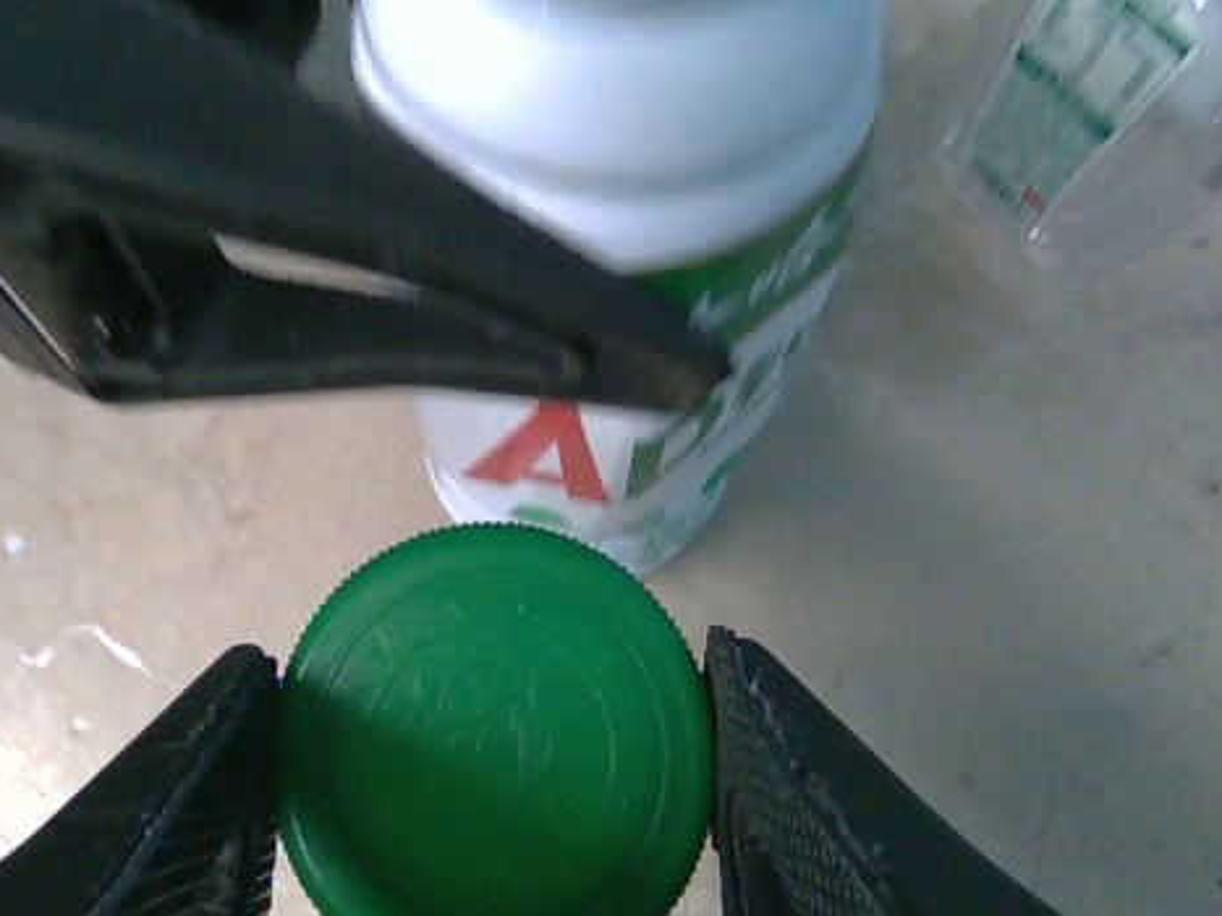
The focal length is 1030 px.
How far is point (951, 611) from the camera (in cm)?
22.7
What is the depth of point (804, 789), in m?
0.066
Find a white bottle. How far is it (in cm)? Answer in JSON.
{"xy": [618, 1], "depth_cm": 7.9}
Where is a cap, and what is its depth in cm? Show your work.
Location: (495, 752)
Edges: (283, 752), (710, 752)
Apparent size = 710 - 283 = 427 px
Actual size ≈ 3.6 cm
Depth = focal length × actual size / apparent size = 1030 × 3.6 / 427 = 8.7 cm
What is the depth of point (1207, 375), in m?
0.243
